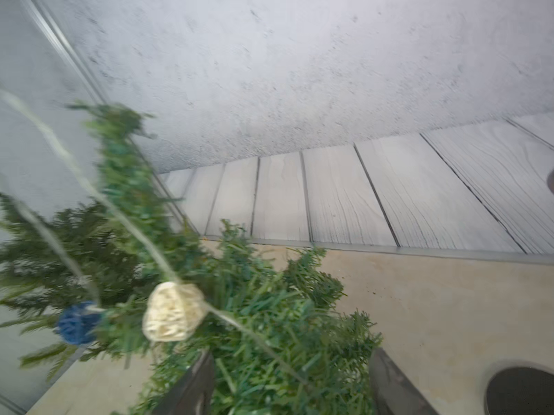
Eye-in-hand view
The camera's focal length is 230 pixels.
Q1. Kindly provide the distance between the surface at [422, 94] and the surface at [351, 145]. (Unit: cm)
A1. About 14.7 cm

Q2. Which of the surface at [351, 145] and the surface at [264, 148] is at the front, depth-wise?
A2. The surface at [351, 145]

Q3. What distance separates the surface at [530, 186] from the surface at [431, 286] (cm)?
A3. About 22.1 cm

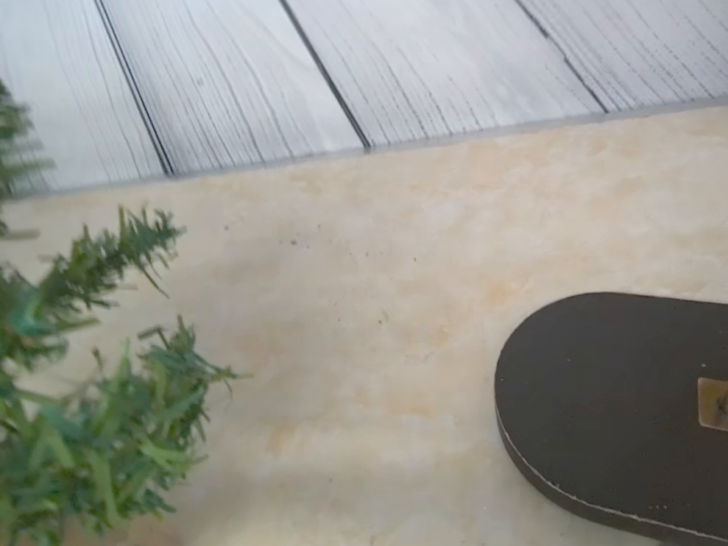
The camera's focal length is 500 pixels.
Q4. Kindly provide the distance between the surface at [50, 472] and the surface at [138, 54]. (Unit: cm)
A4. About 46.0 cm

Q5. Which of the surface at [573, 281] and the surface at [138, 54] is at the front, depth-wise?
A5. The surface at [573, 281]

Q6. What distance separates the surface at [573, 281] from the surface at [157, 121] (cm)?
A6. About 44.8 cm

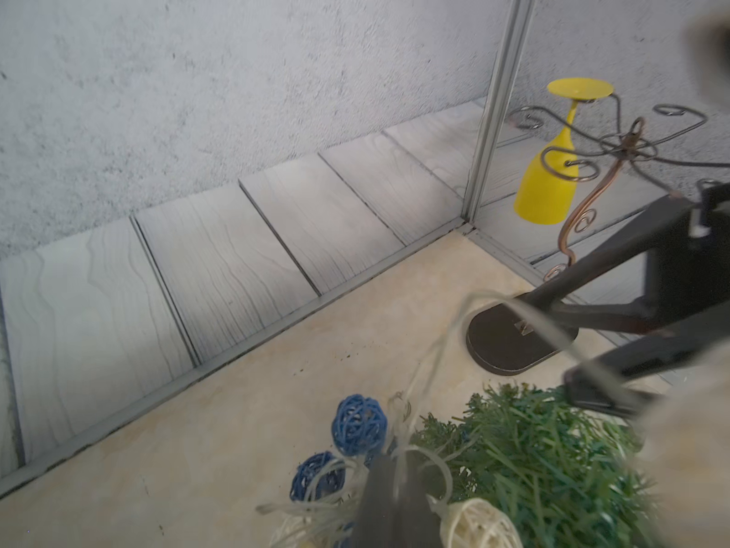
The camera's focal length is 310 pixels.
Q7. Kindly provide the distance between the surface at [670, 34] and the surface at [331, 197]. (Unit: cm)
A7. About 52.0 cm

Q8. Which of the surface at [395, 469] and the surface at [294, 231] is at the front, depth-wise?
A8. The surface at [395, 469]

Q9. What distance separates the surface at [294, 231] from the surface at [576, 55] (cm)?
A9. About 53.9 cm

